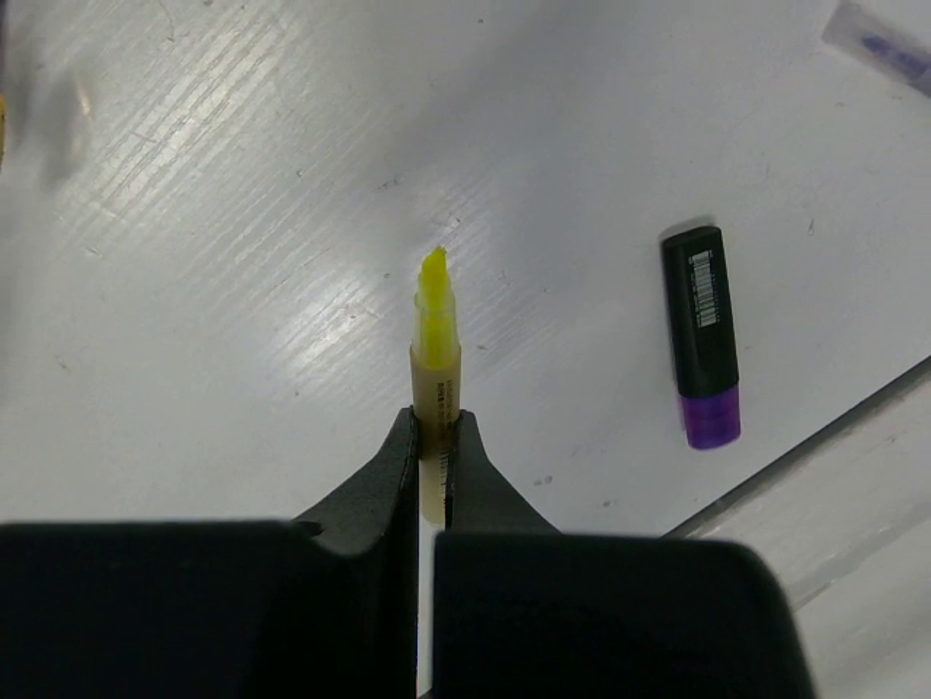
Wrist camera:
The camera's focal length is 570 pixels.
Q1. For someone standing behind the camera and looking the same way, is the purple marker located at (703, 342) to their left or right?
1: left
2: right
A1. 2

Q2. If the camera had to dodge the purple marker located at (703, 342), which way should it dodge, right or left?
1: right
2: left
A2. 2

Q3. Which of the thin yellow stick located at (435, 342) or the purple marker located at (703, 342) would a ball rolled straight from the camera at constant speed take longer to hit, if aimed at each in turn?
1: the purple marker
2: the thin yellow stick
A3. 1

Q4. Rebuilding this photo as paper cutout layers, should the thin yellow stick located at (435, 342) be placed in front of the purple marker located at (703, 342)?
1: yes
2: no
A4. 1

